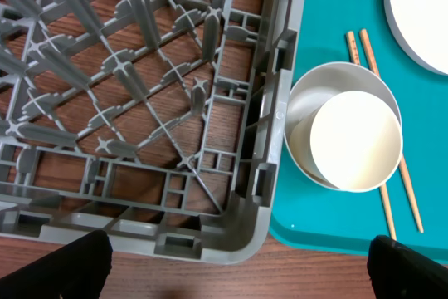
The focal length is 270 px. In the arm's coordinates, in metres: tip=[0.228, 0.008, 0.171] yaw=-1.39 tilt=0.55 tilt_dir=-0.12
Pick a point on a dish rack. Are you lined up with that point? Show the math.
Dish rack: at (25, 210)
Spot straight below the gripper: (208, 196)
Offset right in the image: about -0.122 m
Offset up in the image: about -0.002 m
Image right, in the arm's axes = (cos(yaw), sin(yaw)) = (cos(-1.39), sin(-1.39)) = (0.180, -0.984)
Image up, in the arm's axes = (-sin(yaw), cos(yaw)) = (0.984, 0.180)
Move = offset right * image right + offset up * image up = -0.122 * (0.180, -0.984) + (-0.002) * (0.984, 0.180) = (-0.024, 0.120) m
Goal = tip + move = (0.228, 0.008) + (-0.024, 0.120) = (0.204, 0.128) m
Length of the move = sqrt((-0.024)^2 + 0.120^2) = 0.122 m
Lined up (within 0.02 m)? 0.122 >= 0.02, so no
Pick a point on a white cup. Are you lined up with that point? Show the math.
White cup: at (345, 139)
Spot straight below the gripper: (208, 196)
Offset right in the image: about 0.098 m
Offset up in the image: about 0.049 m
Image right, in the arm's axes = (cos(yaw), sin(yaw)) = (cos(-1.39), sin(-1.39)) = (0.180, -0.984)
Image up, in the arm's axes = (-sin(yaw), cos(yaw)) = (0.984, 0.180)
Move = offset right * image right + offset up * image up = 0.098 * (0.180, -0.984) + 0.049 * (0.984, 0.180) = (0.066, -0.088) m
Goal = tip + move = (0.228, 0.008) + (0.066, -0.088) = (0.294, -0.080) m
Length of the move = sqrt(0.066^2 + (-0.088)^2) = 0.110 m
Lined up (within 0.02 m)? 0.110 >= 0.02, so no
